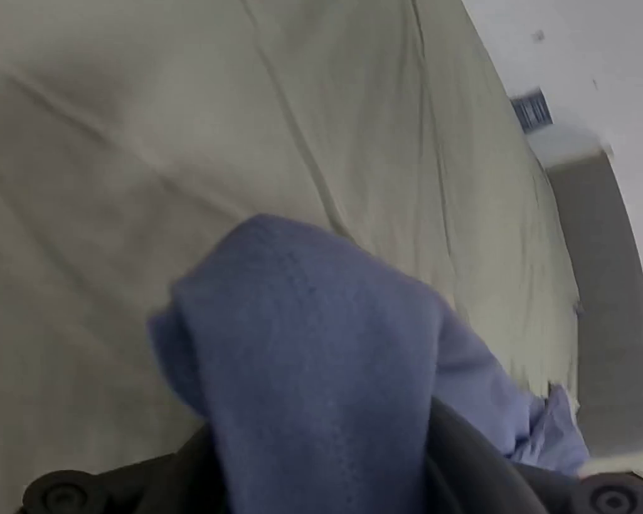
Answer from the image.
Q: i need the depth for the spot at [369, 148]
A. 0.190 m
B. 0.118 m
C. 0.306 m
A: A. 0.190 m
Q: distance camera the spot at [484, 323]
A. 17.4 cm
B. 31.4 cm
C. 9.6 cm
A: B. 31.4 cm
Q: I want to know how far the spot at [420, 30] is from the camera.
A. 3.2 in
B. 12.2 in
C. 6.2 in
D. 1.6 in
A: B. 12.2 in
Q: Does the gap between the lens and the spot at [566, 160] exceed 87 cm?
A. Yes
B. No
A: A. Yes
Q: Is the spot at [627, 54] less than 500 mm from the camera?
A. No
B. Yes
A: A. No
